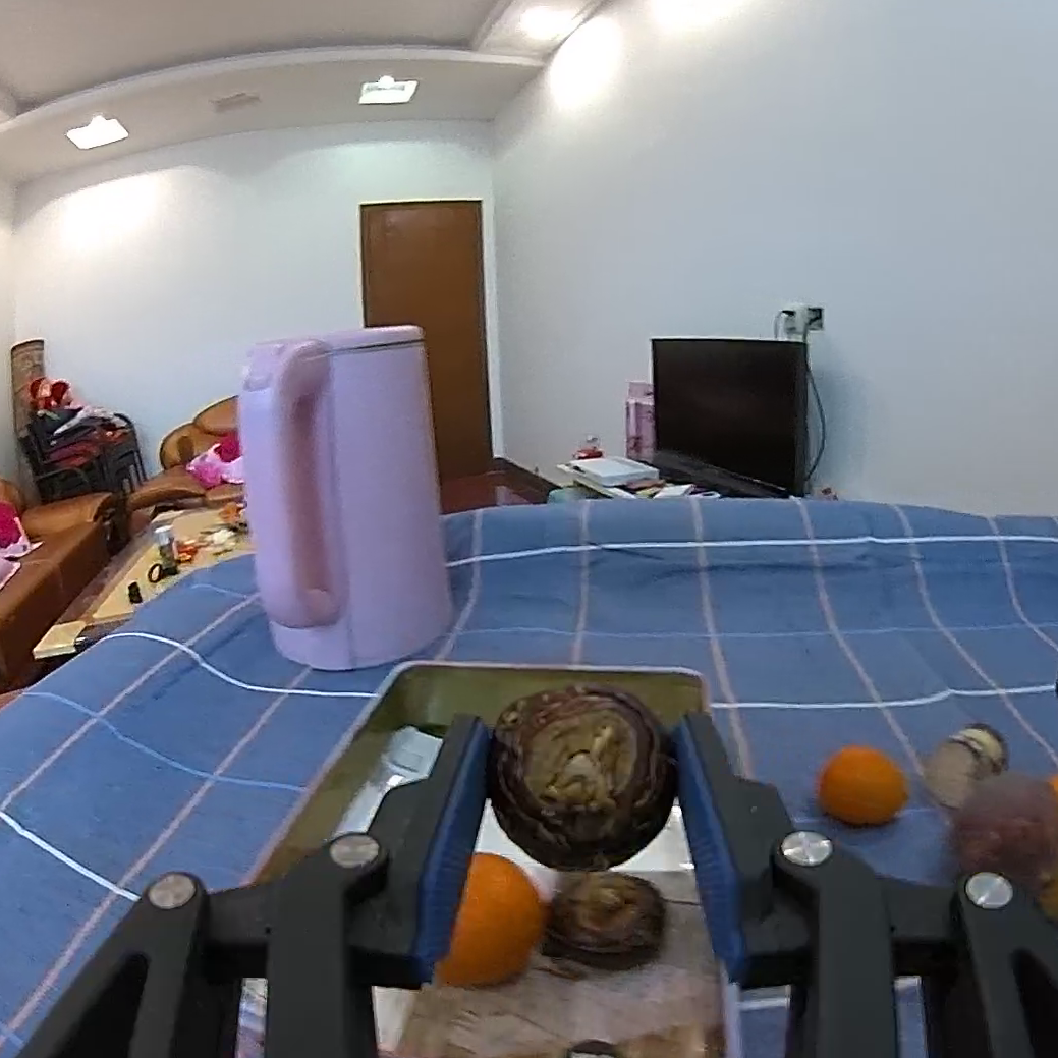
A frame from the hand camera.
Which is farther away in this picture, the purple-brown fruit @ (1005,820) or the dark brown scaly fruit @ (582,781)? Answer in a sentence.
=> My answer is the purple-brown fruit.
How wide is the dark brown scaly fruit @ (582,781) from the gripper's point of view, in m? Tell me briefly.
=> Close to 0.03 m.
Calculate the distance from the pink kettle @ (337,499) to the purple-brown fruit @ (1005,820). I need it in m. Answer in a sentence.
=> My estimate is 0.37 m.
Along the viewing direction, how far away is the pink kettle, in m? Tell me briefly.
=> Estimated at 0.35 m.
